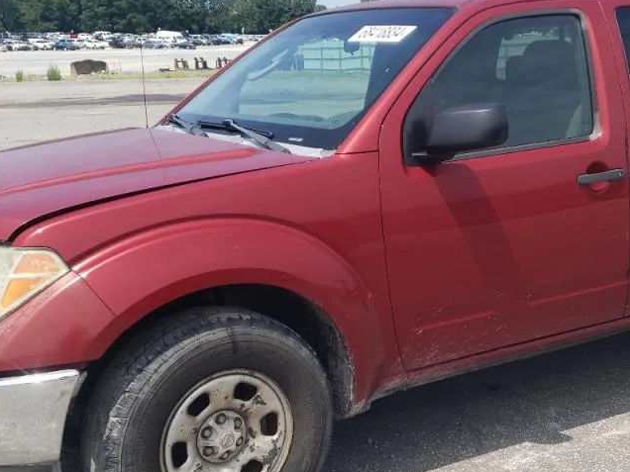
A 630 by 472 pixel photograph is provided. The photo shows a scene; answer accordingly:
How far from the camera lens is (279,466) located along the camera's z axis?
335 cm

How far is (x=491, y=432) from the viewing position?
422cm

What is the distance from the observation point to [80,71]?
4418 centimetres

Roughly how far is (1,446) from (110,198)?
0.81 metres

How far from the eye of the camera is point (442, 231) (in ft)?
11.8

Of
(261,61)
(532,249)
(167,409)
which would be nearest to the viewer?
(167,409)

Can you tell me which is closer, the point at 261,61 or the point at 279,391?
the point at 279,391

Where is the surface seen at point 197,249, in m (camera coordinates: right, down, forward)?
(-0.36, 0.04, 3.14)

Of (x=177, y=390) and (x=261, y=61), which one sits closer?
(x=177, y=390)

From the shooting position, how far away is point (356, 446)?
4187 millimetres

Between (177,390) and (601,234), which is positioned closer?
(177,390)

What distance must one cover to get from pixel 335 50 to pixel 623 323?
1715 millimetres

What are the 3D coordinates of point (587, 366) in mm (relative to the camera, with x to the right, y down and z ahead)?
(1420, 680, 5025)

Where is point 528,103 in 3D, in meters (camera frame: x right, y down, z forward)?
(0.85, -0.53, 3.91)

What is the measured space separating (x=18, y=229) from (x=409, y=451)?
190cm

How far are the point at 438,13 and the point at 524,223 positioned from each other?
0.90 metres

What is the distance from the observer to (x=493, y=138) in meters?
3.38

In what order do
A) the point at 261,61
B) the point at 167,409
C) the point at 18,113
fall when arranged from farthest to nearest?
the point at 18,113, the point at 261,61, the point at 167,409

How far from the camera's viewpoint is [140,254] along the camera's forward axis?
10.1ft

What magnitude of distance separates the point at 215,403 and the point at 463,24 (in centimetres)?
172

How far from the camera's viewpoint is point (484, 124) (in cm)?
334

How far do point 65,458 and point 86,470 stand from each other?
28.0 inches

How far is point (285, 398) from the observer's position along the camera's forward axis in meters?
3.35
